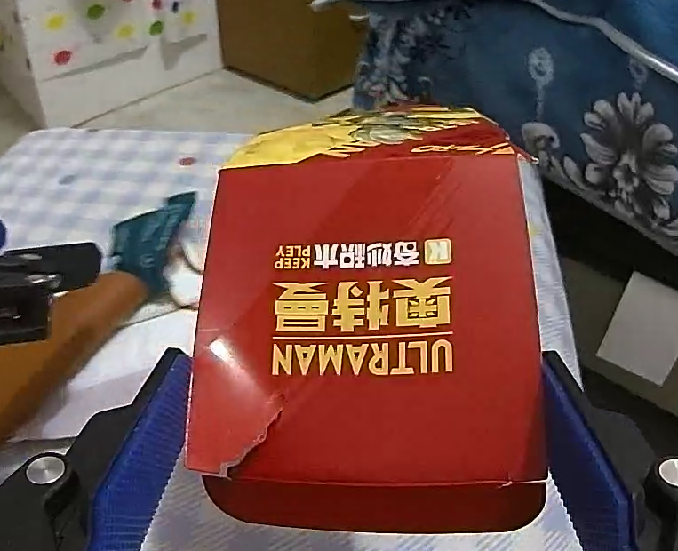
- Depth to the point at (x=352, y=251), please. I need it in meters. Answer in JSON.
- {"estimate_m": 0.128}
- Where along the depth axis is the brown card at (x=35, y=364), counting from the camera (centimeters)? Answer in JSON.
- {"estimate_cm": 22.8}
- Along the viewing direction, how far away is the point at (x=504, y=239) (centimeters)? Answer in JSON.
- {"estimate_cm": 12.2}
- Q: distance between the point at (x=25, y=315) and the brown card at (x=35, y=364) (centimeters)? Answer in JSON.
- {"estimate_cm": 9.6}
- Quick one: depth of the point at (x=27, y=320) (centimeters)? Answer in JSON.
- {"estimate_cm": 14.9}
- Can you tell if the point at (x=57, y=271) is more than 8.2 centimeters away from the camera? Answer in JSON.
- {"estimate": true}
